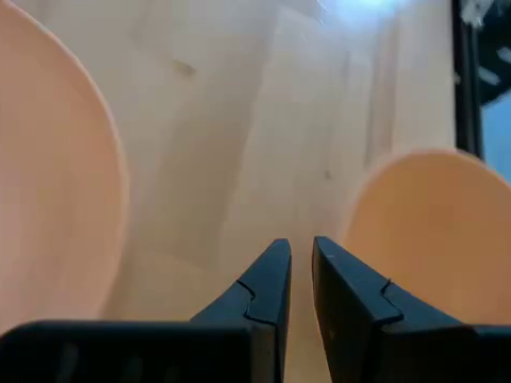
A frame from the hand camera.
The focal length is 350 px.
How far away along the pointing direction is the bowl @ (449, 245) from the gripper fingertips?
Answer:
Measured along the approach axis, the fingertips are short of the bowl @ (449, 245) by 10.4 cm.
please estimate depth for the plate @ (13, 192)
Answer:
The camera is separated from the plate @ (13, 192) by 17.1 cm.
Which way, and how far, should the hand shift sideways to be centered on the plate @ (13, 192)?
Answer:
In the left-right direction, the plate @ (13, 192) is displaced from the claw by 13.4 cm to the left.
